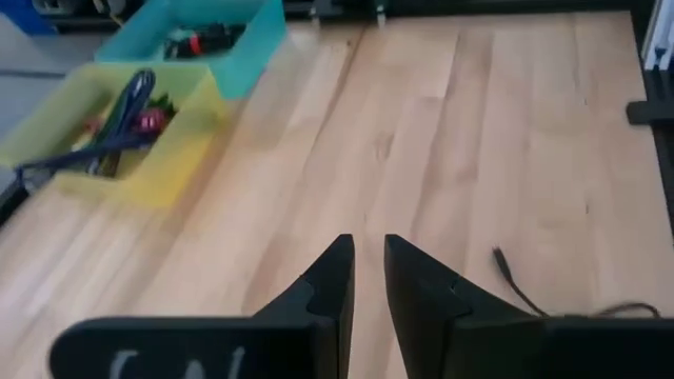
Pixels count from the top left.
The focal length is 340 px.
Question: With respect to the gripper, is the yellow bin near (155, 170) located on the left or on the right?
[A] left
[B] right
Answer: A

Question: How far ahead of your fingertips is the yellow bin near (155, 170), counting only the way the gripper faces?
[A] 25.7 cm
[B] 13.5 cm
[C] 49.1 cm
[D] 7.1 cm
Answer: A

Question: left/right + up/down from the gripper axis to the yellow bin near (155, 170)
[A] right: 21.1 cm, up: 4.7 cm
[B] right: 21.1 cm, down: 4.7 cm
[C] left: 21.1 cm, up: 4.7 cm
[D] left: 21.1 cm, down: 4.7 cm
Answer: D

